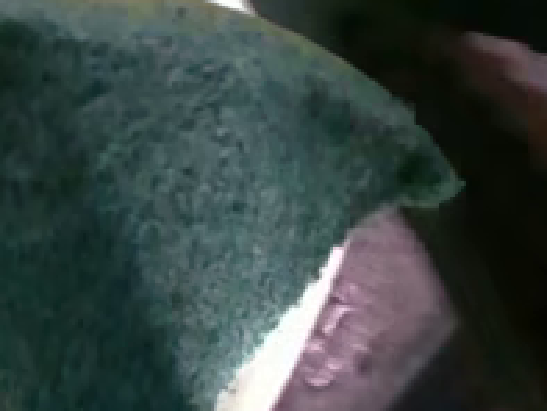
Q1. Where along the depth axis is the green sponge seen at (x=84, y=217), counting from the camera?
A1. 0.068 m

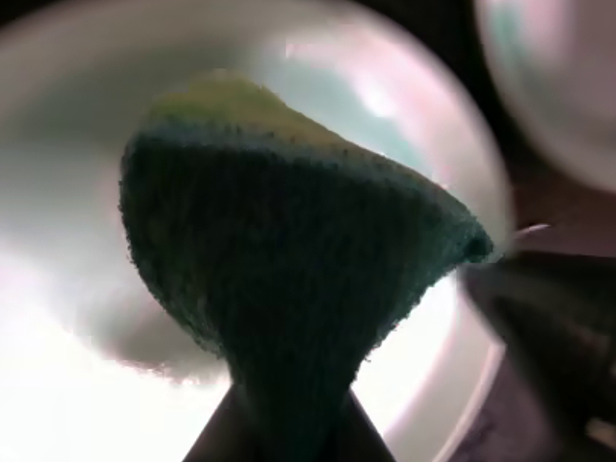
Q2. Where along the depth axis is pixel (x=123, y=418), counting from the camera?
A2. 0.148 m

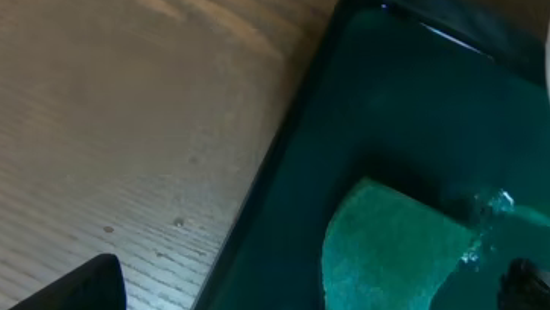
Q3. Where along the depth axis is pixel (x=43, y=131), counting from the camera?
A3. 0.268 m

